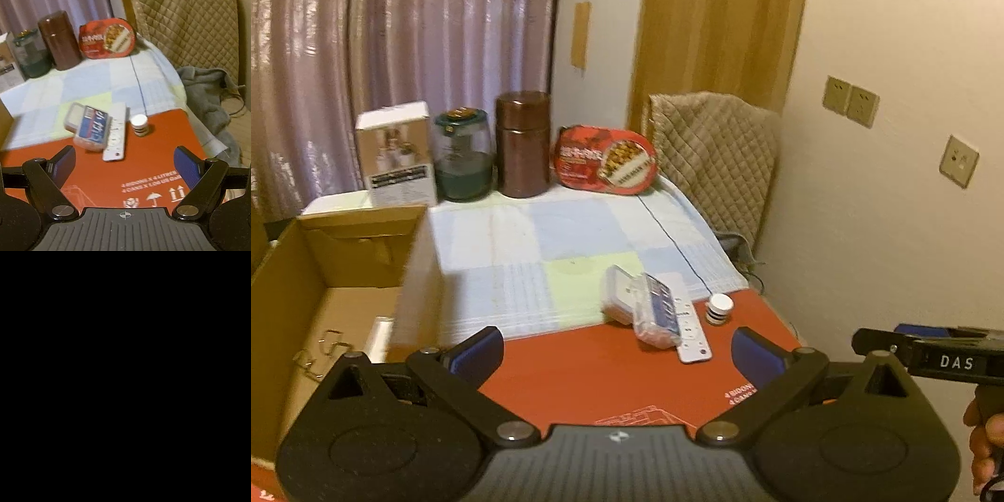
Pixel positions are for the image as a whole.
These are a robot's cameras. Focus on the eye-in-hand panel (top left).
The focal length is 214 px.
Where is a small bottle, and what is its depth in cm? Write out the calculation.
Position in the image: (140, 125)
Edge pixels: (138, 114), (140, 136)
Span in the image = sqrt((140 - 138)^2 + (136 - 114)^2) = 22 px
True span ≈ 4.4 cm
Distance from the camera = focal length * true span / span in the image = 214 * 4.4 / 22 = 42.8 cm
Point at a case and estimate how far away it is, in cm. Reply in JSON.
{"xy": [89, 125], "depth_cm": 40.1}
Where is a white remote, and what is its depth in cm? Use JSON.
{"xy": [116, 136], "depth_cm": 41.1}
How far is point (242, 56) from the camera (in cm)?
88.4
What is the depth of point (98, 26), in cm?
67.3
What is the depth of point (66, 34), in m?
0.675
